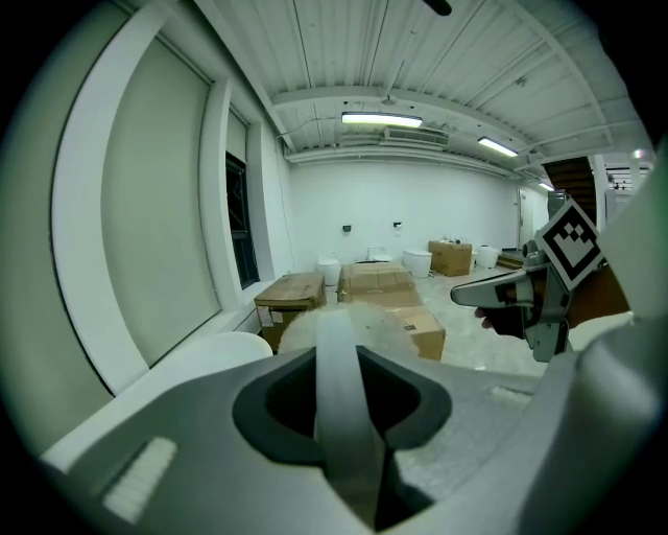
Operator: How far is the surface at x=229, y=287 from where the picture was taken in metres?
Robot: 1.04 meters
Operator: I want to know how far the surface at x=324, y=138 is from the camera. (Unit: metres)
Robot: 2.25 meters
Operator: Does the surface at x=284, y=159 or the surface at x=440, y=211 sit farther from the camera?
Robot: The surface at x=440, y=211
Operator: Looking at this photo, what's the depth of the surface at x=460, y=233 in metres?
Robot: 2.85 meters
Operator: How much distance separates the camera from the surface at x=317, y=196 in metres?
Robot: 2.73 meters
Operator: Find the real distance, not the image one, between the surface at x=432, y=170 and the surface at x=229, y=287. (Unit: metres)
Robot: 3.78 meters
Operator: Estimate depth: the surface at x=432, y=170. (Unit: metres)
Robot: 2.57 meters
